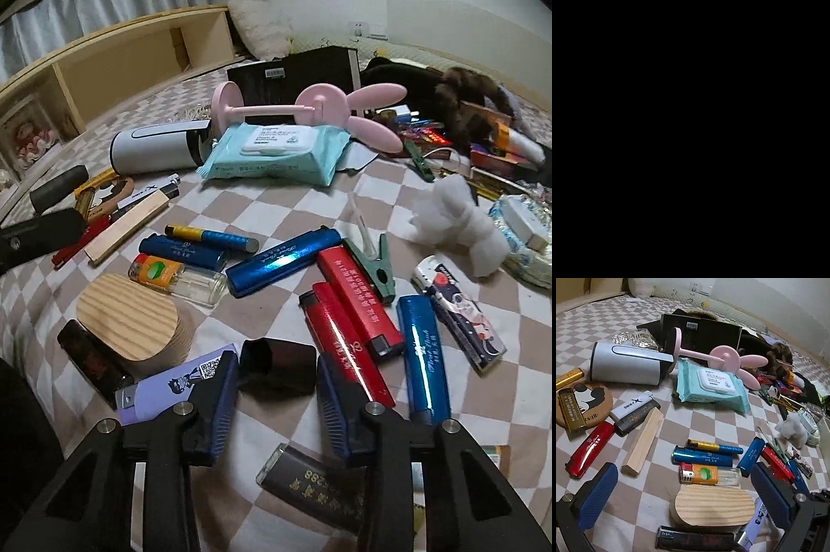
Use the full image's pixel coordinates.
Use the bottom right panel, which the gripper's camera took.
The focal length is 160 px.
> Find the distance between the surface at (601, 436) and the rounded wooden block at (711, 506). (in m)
0.141 m
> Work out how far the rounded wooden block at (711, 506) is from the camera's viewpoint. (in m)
0.134 m
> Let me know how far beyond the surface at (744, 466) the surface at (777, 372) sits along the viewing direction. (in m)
0.218 m
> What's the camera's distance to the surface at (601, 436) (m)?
0.161 m
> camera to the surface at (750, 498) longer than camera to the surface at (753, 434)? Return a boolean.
false
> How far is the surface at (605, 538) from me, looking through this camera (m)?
0.093 m
